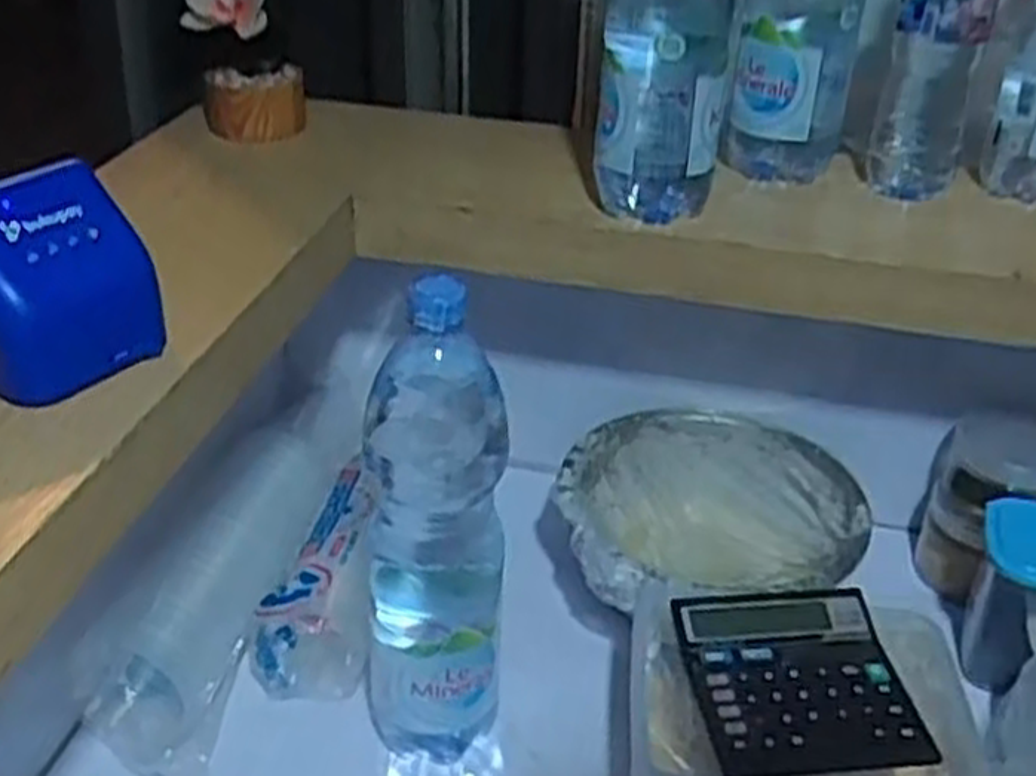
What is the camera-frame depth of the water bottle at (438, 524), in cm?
68.0
